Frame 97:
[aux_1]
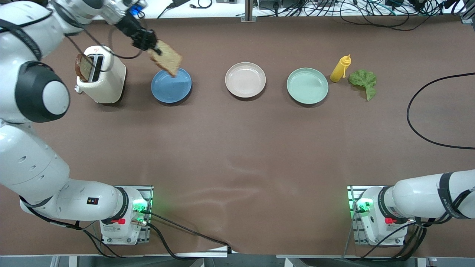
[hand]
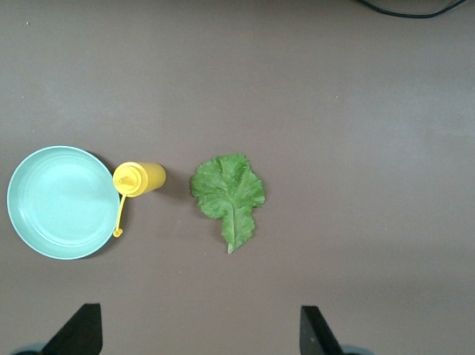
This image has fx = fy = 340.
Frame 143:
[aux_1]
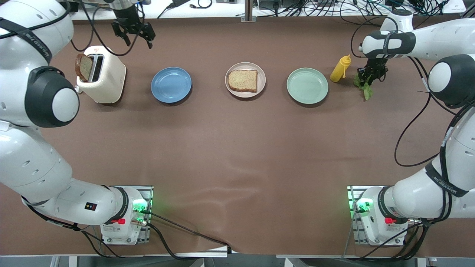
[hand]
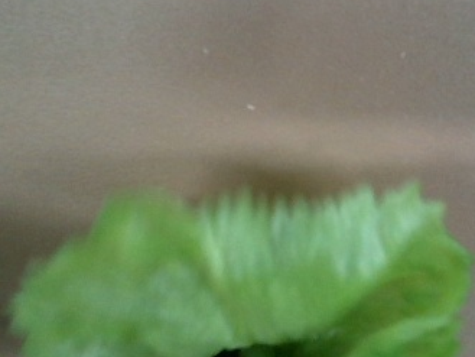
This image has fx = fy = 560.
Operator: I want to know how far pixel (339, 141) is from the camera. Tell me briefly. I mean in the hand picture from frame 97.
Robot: Looking through the camera, pixel (339, 141) is about 586 mm away.
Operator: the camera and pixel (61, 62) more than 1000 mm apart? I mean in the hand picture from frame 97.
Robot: no
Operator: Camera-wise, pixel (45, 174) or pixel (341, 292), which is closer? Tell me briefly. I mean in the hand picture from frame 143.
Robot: Between pixel (45, 174) and pixel (341, 292), the one that comes first in depth is pixel (341, 292).
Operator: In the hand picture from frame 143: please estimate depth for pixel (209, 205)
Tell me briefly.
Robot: From the lens, pixel (209, 205) is about 141 mm away.
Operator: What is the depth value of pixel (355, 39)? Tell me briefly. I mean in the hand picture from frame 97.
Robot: The camera sees pixel (355, 39) at a depth of 576 mm.
